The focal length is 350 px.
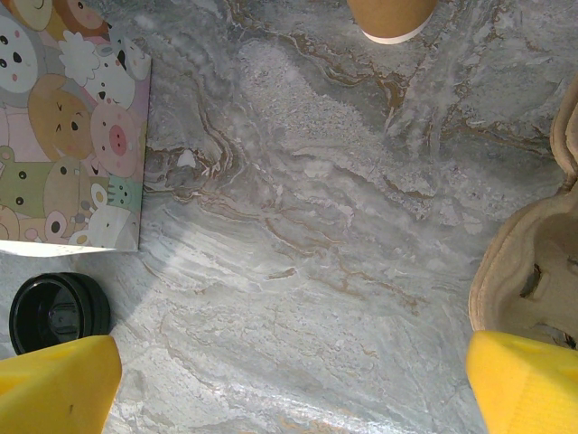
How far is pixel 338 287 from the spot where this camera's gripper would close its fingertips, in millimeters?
188

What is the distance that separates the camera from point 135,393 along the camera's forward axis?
1.068 ft

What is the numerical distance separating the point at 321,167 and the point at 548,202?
0.523ft

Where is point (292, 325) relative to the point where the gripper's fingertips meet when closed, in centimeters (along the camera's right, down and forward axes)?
(0.0, 5.2, 19.2)

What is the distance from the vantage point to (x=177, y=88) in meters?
0.361

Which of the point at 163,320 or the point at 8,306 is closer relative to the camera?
the point at 163,320

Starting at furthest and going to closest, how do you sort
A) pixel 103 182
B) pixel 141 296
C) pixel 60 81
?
pixel 141 296, pixel 103 182, pixel 60 81

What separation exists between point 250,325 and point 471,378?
224 millimetres

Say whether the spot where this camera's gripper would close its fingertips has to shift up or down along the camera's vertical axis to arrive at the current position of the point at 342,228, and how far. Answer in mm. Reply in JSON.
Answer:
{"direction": "up", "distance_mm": 27}

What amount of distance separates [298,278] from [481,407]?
0.670 ft

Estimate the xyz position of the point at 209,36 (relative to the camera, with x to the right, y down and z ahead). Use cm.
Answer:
(-8.2, -18.4, 35.7)

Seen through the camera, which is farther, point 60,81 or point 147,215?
point 147,215

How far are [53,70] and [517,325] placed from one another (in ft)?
1.244

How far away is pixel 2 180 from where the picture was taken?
0.232 meters

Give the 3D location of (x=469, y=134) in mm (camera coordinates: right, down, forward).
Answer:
(133, -62, 260)

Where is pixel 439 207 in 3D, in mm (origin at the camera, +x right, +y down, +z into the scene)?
(110, -7, 260)

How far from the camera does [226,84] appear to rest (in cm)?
34.1

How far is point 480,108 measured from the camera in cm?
26.0

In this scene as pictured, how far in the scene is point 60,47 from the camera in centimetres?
28.3

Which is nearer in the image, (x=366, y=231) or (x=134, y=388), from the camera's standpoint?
(x=366, y=231)

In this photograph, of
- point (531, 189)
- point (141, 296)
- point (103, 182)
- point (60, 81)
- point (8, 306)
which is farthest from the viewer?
point (8, 306)

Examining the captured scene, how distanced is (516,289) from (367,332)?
10.9 centimetres

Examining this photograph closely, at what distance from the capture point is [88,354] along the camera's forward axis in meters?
0.081

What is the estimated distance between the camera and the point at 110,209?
0.318 m

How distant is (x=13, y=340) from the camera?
1.072ft

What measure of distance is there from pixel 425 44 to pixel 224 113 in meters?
0.185

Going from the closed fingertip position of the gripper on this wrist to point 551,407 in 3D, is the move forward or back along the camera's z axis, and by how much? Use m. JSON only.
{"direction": "back", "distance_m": 0.027}
